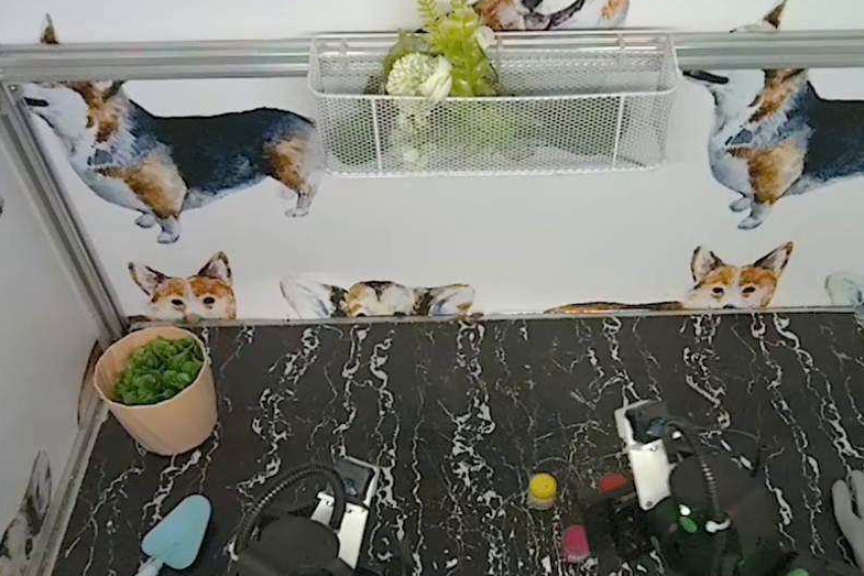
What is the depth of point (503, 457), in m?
1.080
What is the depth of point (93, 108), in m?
1.005
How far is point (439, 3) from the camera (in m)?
0.818
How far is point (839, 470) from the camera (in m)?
1.069
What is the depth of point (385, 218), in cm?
116.5
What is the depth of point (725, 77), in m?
1.012
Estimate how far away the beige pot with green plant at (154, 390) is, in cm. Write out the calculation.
Actual size ≈ 16.7 cm
Edges: (154, 326), (154, 455)
Apparent size = 455 − 326 = 129 px
Focal length ≈ 820 px
Depth = focal length × actual size ÷ apparent size = 820 × 16.7 ÷ 129 = 106.2 cm
